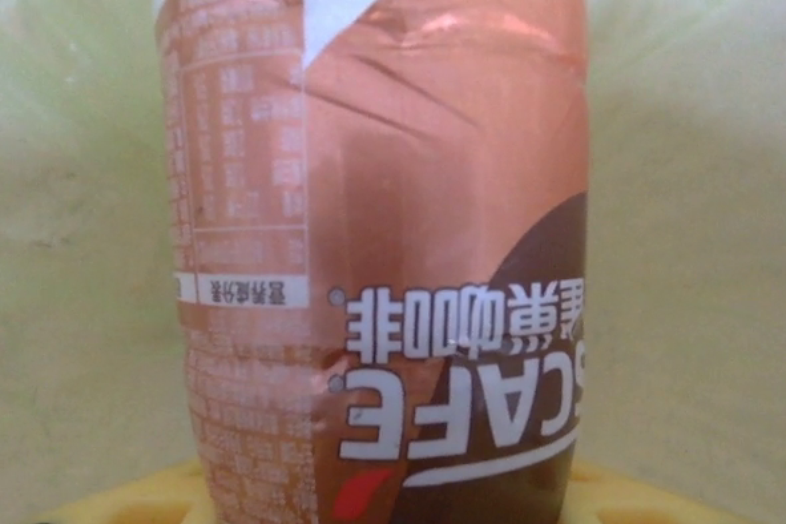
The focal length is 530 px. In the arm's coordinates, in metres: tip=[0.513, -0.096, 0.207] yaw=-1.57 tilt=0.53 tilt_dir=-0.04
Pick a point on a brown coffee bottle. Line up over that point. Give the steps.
Brown coffee bottle: at (399, 294)
Going straight down, the gripper lands at: (394, 474)
Offset right in the image ≈ -0.001 m
Offset up in the image ≈ 0.030 m
Image right, in the arm's axes = (cos(yaw), sin(yaw)) = (cos(-1.57), sin(-1.57)) = (0.001, -1.000)
Image up, in the arm's axes = (-sin(yaw), cos(yaw)) = (1.000, 0.001)
Move = offset right * image right + offset up * image up = -0.001 * (0.001, -1.000) + 0.030 * (1.000, 0.001) = (0.030, 0.001) m
Goal = tip + move = (0.513, -0.096) + (0.030, 0.001) = (0.543, -0.095) m
Length of the move = sqrt(0.030^2 + 0.001^2) = 0.030 m
Lined up before moving (within 0.02 m)? 0.030 >= 0.02, so no
